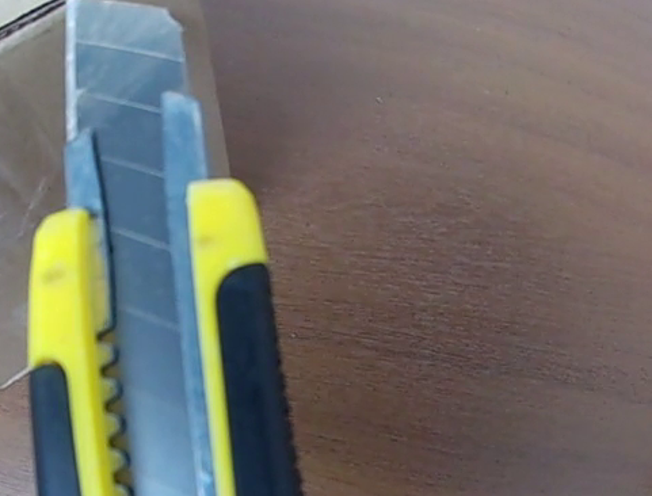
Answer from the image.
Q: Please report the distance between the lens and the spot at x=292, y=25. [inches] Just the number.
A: 11.2
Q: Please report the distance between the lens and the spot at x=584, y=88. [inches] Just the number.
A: 11.6
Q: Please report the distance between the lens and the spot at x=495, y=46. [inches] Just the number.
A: 11.6
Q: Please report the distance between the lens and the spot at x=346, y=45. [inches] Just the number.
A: 11.2
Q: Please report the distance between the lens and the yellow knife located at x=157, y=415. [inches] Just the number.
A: 2.3
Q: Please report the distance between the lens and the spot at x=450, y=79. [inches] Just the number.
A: 11.1
